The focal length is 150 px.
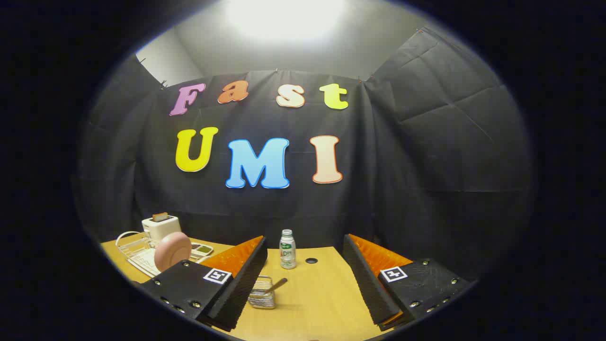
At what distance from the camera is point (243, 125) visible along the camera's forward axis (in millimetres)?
828

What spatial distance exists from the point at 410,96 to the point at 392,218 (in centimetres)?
75.2

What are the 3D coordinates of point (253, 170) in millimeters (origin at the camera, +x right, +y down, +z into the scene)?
(-292, -40, 798)

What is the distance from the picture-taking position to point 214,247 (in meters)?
0.60

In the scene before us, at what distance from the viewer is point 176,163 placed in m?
0.72

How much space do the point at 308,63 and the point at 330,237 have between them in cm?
160.3

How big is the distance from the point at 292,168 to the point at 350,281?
665mm

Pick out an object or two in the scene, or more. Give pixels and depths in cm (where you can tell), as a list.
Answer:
- white toaster (161,224)
- small bottle (287,248): 49.4 cm
- plate (172,251)
- small wire basket (262,297)
- wooden table (322,293)
- white wire dish rack (135,248)

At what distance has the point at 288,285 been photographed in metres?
0.37

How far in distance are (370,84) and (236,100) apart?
1.00 m

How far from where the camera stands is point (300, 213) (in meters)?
0.80

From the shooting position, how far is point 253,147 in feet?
2.68

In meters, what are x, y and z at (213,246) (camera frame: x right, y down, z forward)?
(-0.482, 0.412, 0.609)

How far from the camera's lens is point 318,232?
79.4 centimetres

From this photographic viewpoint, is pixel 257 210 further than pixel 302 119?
No

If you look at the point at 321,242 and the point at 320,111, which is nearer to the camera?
the point at 321,242

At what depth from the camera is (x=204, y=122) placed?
0.79 meters

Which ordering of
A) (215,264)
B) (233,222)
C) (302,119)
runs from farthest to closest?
(302,119), (233,222), (215,264)
